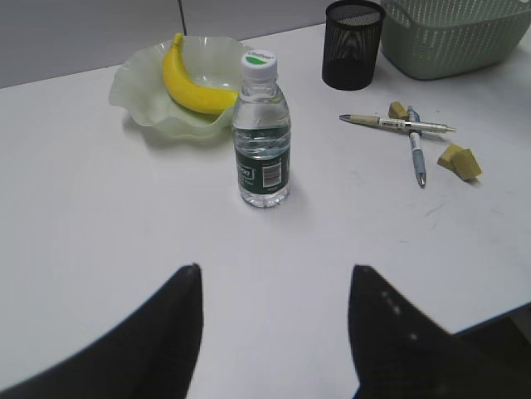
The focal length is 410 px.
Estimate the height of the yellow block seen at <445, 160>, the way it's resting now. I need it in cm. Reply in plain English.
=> As it sits, the yellow block seen at <445, 160> is 1.7 cm tall.
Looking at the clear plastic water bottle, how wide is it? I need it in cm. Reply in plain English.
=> The estimated width of the clear plastic water bottle is 5.5 cm.
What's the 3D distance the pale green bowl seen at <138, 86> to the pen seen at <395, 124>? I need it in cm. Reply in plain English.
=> distance from the pale green bowl seen at <138, 86> to the pen seen at <395, 124> is roughly 35.4 cm
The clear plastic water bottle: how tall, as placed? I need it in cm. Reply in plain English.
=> The clear plastic water bottle stands 16.7 cm high.
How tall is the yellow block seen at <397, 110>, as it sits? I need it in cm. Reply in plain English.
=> The yellow block seen at <397, 110> rises 2.0 cm from the tabletop.
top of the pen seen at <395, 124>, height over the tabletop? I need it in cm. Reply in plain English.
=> The top of the pen seen at <395, 124> is 2.1 cm above the tabletop.
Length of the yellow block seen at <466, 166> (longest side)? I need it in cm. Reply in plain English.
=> A ruler laid along the yellow block seen at <466, 166> would read about 3.3 cm.
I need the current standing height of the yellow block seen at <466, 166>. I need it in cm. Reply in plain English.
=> The yellow block seen at <466, 166> rises 3.0 cm from the tabletop.
